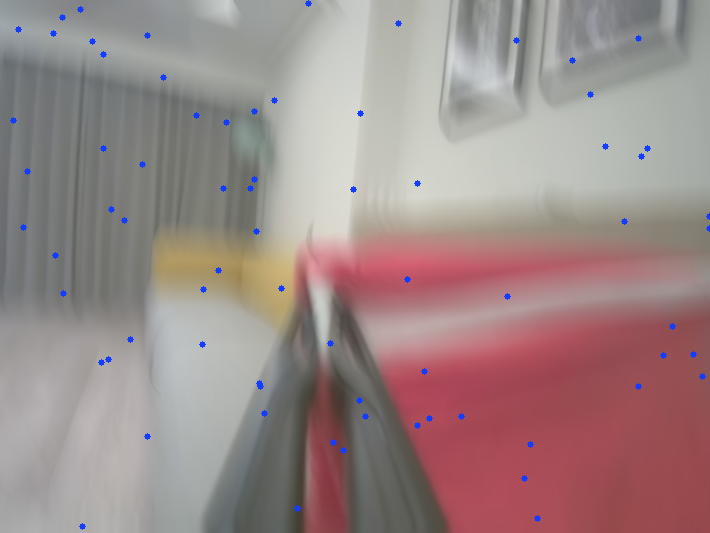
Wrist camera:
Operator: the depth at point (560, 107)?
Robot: 1.33 m
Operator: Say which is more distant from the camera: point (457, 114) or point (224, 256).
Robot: point (224, 256)
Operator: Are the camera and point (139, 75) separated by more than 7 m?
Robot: no
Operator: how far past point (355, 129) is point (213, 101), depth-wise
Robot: 1.38 m
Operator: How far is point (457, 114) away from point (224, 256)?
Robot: 1.78 m
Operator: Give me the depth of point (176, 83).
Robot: 3.12 m
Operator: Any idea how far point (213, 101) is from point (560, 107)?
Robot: 3.06 m
